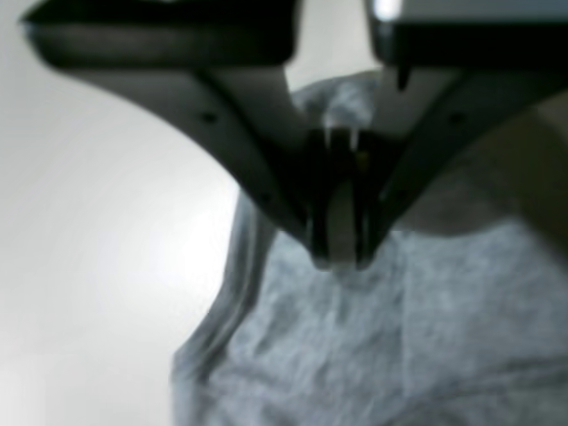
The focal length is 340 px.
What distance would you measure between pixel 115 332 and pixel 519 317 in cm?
29.3

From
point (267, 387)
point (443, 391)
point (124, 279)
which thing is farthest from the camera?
point (124, 279)

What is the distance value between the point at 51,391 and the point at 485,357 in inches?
15.40

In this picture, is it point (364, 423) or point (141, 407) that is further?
point (141, 407)

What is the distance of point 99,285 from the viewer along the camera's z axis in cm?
30.6

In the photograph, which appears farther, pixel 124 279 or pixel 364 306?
pixel 124 279

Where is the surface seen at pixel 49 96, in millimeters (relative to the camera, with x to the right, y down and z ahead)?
(-186, -93, 310)

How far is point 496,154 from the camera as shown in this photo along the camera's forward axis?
0.14 meters

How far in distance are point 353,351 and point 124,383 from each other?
0.22 meters

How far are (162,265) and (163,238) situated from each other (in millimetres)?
20

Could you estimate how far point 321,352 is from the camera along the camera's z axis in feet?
0.60

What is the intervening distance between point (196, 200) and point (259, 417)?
140 mm

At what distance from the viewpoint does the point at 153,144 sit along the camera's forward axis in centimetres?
25.6

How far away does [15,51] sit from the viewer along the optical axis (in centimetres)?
32.7

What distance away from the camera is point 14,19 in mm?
325

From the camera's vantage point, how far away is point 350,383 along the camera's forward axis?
178 millimetres

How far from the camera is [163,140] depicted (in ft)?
0.82

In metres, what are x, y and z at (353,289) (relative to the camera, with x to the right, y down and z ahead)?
(0.034, 0.038, 0.168)

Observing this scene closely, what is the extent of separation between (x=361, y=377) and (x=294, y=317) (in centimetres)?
4.6

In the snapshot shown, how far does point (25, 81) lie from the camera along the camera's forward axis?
324 mm

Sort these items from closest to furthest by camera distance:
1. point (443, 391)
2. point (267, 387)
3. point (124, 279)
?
1. point (443, 391)
2. point (267, 387)
3. point (124, 279)

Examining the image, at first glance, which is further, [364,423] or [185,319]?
[185,319]

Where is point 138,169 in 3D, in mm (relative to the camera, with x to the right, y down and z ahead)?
(-103, -31, 267)
